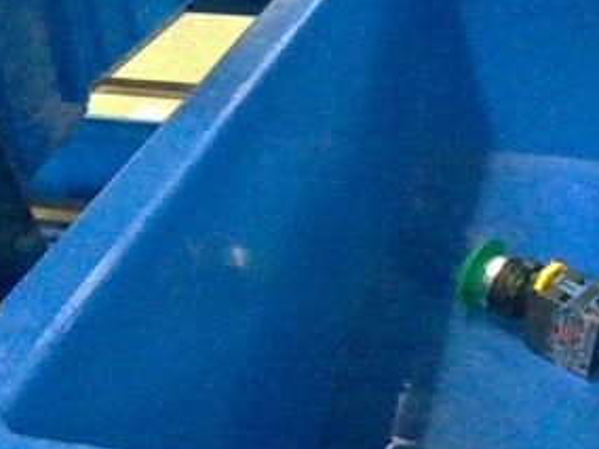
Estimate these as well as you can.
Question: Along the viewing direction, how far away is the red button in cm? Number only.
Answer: No red button in this image

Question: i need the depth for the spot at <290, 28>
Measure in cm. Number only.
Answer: 29.3

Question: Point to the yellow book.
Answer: Yellow book not visible

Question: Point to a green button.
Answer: <543, 300>

